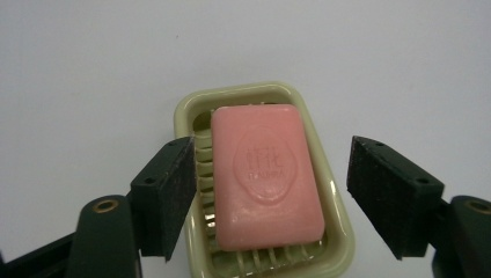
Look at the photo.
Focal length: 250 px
Scanning this image left to right, as in English, would you reach the green soap dish @ <320, 258> before or after the centre?

After.

Taking x to grow rightward, would the offset dx = x_centre - x_object for the green soap dish @ <320, 258> be negative or positive?

Negative.

